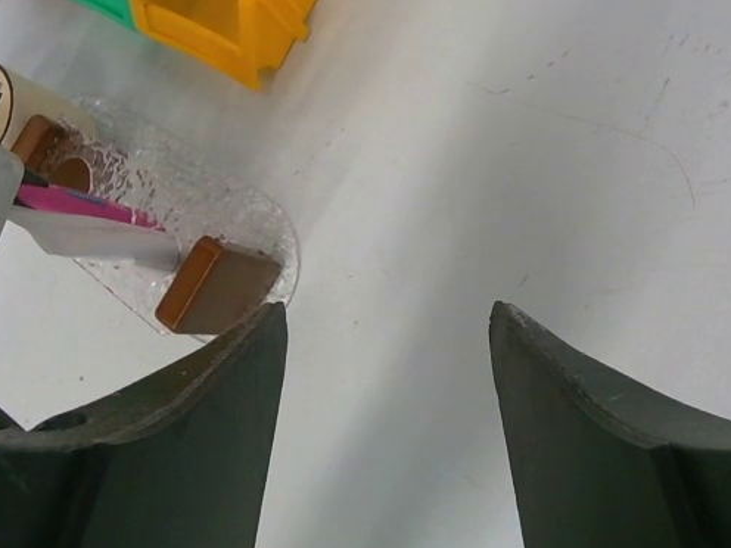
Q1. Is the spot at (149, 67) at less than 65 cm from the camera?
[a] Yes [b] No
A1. [a]

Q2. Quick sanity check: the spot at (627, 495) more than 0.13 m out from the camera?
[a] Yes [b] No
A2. [b]

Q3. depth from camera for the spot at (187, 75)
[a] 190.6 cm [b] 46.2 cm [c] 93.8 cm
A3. [b]

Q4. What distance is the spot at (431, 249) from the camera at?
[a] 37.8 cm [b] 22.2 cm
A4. [a]

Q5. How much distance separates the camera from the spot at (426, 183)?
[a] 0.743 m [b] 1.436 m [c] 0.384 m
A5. [c]

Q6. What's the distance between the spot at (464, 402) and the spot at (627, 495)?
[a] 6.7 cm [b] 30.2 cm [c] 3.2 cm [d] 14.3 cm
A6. [b]

